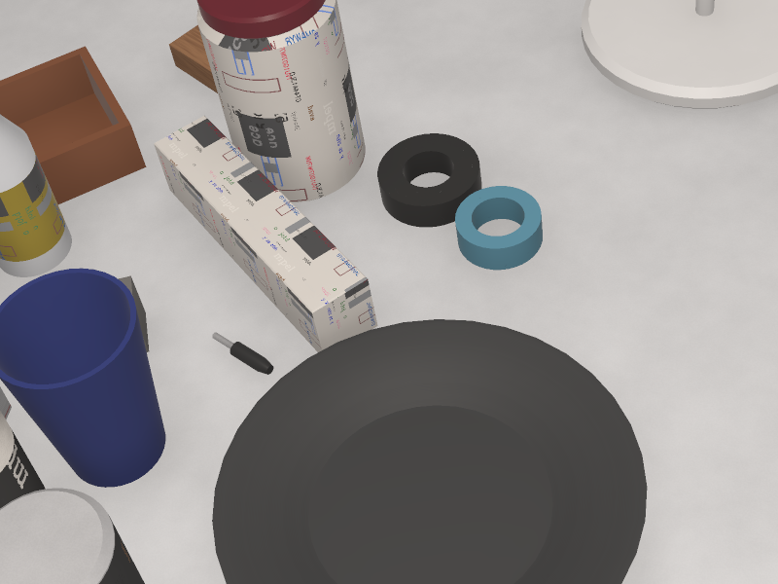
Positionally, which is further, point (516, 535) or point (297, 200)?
point (297, 200)

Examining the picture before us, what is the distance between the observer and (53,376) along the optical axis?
2.520ft

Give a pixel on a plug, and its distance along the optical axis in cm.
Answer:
[246,354], 81.1 cm

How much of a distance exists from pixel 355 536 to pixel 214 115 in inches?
14.10

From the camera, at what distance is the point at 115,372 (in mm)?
699

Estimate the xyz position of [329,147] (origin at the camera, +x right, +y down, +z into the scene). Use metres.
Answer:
(-0.037, -0.089, 0.865)

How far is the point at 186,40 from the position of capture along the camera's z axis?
3.243 feet

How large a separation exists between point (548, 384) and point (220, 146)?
26.5 centimetres

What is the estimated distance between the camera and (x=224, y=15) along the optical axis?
2.596 feet

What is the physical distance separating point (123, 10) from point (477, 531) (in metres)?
0.534

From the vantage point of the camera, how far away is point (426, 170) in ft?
2.950

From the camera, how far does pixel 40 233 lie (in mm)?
865

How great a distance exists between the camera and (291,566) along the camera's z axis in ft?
2.346

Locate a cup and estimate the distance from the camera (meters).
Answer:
(69,344), 0.765 meters

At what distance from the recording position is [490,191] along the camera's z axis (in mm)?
857

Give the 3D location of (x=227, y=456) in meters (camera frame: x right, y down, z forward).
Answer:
(-0.087, 0.088, 0.751)

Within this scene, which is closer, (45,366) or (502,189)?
(45,366)

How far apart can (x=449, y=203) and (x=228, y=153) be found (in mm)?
142
